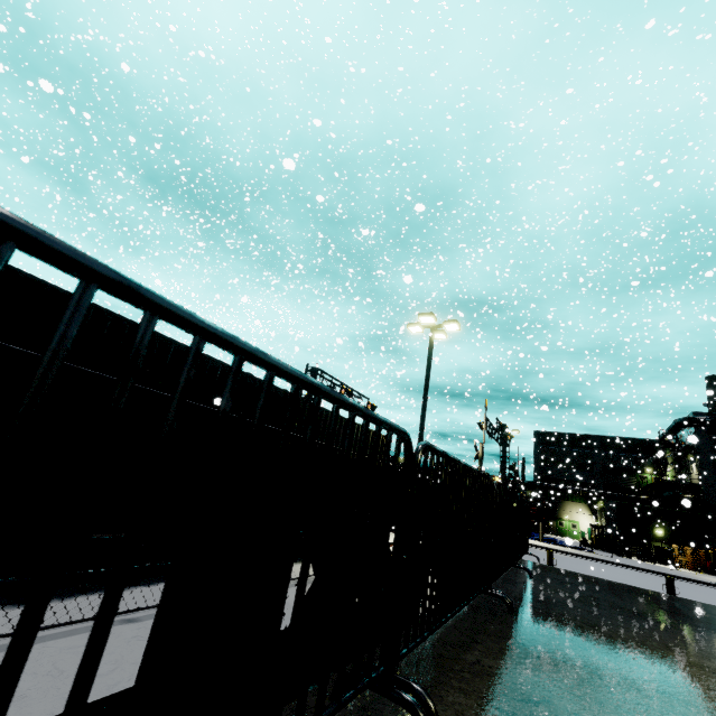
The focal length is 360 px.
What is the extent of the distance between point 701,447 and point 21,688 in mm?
50030

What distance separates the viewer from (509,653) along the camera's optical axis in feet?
6.57

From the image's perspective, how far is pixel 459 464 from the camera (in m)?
2.15

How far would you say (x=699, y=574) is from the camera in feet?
100

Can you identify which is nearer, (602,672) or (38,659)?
(602,672)

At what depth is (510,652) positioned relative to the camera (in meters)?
2.02

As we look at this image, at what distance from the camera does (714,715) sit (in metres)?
1.71

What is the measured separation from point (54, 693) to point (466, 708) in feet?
13.9

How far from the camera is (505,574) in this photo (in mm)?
4442

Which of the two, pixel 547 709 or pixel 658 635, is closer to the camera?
pixel 547 709

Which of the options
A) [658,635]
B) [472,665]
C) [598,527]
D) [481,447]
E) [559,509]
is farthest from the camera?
[559,509]

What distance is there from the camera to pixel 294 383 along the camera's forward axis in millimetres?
873

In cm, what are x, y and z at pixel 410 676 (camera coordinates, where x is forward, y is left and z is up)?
(156, -23, -139)

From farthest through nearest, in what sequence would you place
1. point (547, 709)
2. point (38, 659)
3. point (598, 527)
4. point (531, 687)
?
point (598, 527), point (38, 659), point (531, 687), point (547, 709)

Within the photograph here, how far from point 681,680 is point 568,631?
0.65 m

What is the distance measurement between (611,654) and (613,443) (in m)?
62.7

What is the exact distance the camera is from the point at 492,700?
4.87 ft

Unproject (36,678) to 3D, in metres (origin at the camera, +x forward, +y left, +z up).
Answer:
(3.53, 3.17, -3.17)

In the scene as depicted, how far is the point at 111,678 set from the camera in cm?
373

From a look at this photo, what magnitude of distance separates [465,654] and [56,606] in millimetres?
5624

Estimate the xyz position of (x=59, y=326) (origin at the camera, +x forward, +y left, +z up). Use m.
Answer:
(0.47, 0.39, 0.04)

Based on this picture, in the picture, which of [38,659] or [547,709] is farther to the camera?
[38,659]

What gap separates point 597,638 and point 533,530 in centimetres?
5260
